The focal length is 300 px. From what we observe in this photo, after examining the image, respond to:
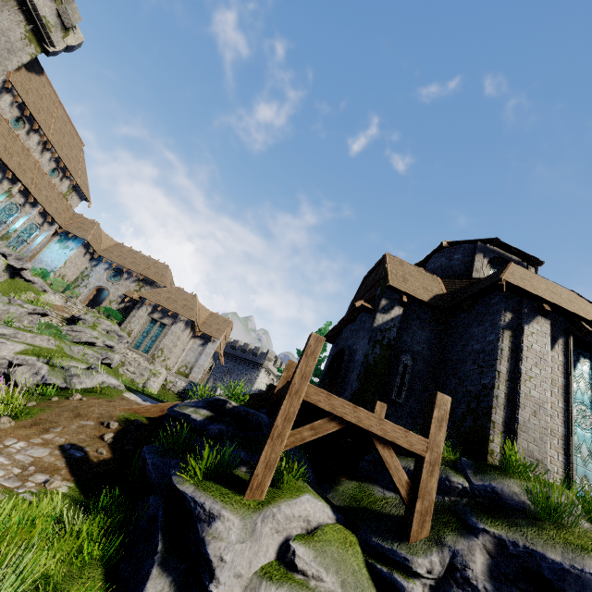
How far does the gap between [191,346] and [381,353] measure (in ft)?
88.7

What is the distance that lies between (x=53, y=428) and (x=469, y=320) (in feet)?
45.6

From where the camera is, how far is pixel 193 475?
18.2ft

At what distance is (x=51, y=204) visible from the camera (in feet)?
101

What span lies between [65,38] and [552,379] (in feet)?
141

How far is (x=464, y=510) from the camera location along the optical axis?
566 centimetres

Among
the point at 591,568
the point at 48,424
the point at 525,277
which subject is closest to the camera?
the point at 591,568

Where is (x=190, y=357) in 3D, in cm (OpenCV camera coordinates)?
(-1182, 686, 3303)

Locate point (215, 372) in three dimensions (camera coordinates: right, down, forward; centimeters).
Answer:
(-1508, 1438, 5578)

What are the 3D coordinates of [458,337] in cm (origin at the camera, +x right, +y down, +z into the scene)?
(624, 158, 1138)

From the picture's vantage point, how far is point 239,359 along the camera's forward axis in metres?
55.9

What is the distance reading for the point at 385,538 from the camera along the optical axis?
17.7 feet

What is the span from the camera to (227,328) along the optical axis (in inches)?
1404

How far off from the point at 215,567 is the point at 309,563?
150 cm

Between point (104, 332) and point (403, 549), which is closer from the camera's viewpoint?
point (403, 549)

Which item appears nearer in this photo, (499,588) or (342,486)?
(499,588)

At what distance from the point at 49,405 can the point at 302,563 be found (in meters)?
9.35

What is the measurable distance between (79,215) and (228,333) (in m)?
22.8

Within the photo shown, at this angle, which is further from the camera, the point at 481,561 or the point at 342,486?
the point at 342,486

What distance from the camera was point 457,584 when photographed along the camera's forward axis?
4.75 m

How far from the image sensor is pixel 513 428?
8062 mm

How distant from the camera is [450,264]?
53.3 ft

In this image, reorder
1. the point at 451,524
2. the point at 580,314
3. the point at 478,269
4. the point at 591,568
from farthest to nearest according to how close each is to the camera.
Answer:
the point at 478,269 → the point at 580,314 → the point at 451,524 → the point at 591,568
